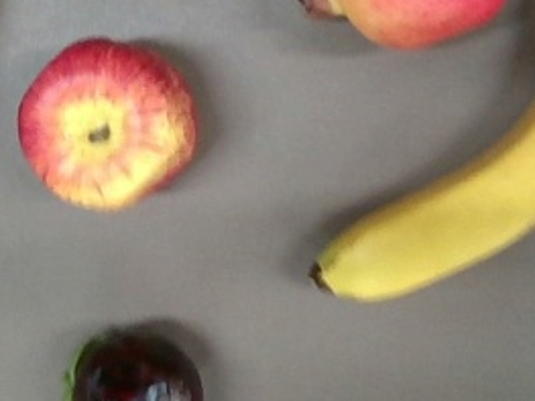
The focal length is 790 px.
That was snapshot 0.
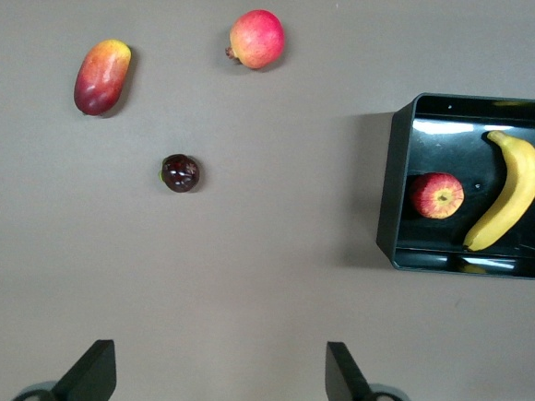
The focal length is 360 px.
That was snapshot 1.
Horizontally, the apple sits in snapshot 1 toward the right.
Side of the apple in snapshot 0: left.
